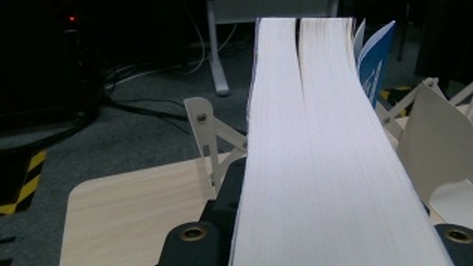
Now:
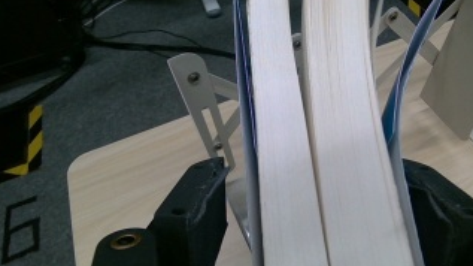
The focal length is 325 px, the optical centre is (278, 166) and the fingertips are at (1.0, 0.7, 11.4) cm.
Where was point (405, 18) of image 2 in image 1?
[379, 104]
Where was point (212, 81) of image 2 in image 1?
[215, 124]
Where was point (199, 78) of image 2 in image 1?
[205, 119]
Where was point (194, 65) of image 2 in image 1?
[204, 107]
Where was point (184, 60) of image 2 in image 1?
[196, 102]
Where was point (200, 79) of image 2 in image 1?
[206, 120]
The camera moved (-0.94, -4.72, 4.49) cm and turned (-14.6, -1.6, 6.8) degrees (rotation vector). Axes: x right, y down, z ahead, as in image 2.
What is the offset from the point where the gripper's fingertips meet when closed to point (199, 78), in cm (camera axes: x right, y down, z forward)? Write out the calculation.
In image 1: (205, 119)
Lens distortion: small
Without the rotation = (205, 119) rotated by (14.6, 1.6, -6.8) degrees = (199, 39)
Parallax in y = 39 - 78 = -39 px
Pixels from centre = 39 - 166 = -127 px
Depth = (focal length · move down - pixels from centre · move ahead) / parallax = (325 · (-4.72) - (-127) · 4.49) / (-39) = (-1534 - (-570.23)) / (-39) = -963.77 / (-39) = 24.7 cm
Right of the camera = (x - centre x) · depth / focal length = (199 - 278) · 24.7 / 325 = -6.0 cm
Down from the camera = (y - centre y) · depth / focal length = (78 - 166) · 24.7 / 325 = -6.7 cm
Offset = (right, down, depth) - fingertips = (-6.0, -6.7, 24.7) - (1.0, 0.7, 11.4) = (-7.0, -7.4, 13.3) cm
Between the fingers? no
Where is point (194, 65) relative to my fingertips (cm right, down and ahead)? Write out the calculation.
In image 1: (204, 107)
Lens distortion: small
Without the rotation = (204, 107) rotated by (14.6, 1.6, -6.8) degrees = (196, 26)
Parallax in y = 26 - 65 = -39 px
Pixels from centre = 26 - 166 = -140 px
Depth = (focal length · move down - pixels from centre · move ahead) / parallax = (325 · (-4.72) - (-140) · 4.49) / (-39) = (-1534 - (-628.6)) / (-39) = -905.4 / (-39) = 23.2 cm
Right of the camera = (x - centre x) · depth / focal length = (194 - 278) · 23.2 / 325 = -6.0 cm
Down from the camera = (y - centre y) · depth / focal length = (65 - 166) · 23.2 / 325 = -7.2 cm
Offset = (right, down, depth) - fingertips = (-6.0, -7.2, 23.2) - (1.0, 0.7, 11.4) = (-7.0, -7.9, 11.8) cm
Between the fingers? no
